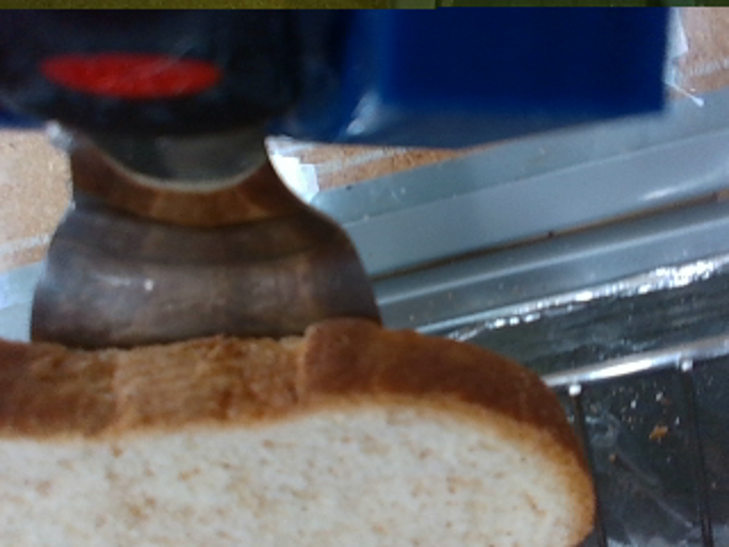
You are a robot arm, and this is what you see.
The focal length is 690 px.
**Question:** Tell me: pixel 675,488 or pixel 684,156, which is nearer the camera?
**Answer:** pixel 684,156

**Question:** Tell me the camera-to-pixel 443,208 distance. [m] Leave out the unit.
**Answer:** 0.169

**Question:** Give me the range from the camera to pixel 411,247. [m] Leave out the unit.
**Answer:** 0.170

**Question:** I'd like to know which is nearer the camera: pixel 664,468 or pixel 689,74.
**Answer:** pixel 689,74

